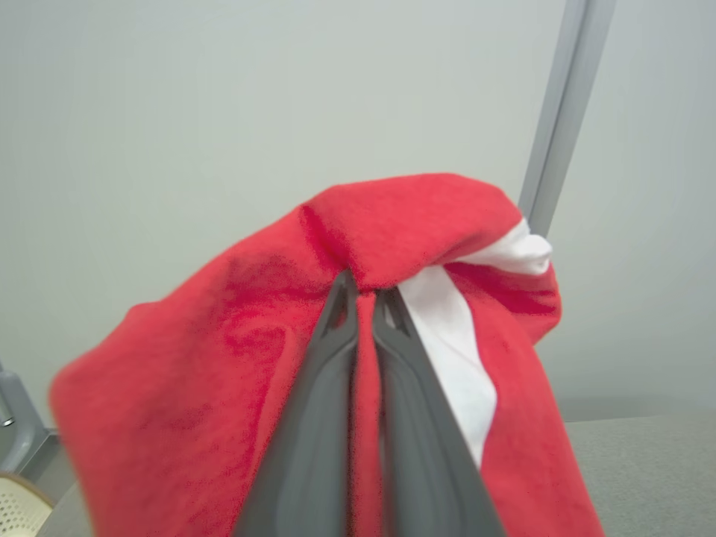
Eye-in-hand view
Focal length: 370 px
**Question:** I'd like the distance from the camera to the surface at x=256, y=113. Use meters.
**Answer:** Approx. 0.538 meters.

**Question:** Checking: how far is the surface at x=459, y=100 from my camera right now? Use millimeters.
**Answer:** Approx. 539 millimeters.

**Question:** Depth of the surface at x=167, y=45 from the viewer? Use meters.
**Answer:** Approx. 0.494 meters.

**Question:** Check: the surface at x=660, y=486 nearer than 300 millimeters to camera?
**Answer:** Nope.

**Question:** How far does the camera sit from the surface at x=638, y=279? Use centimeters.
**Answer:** Approx. 68.6 centimeters.

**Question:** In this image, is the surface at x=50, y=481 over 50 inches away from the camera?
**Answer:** Nope.

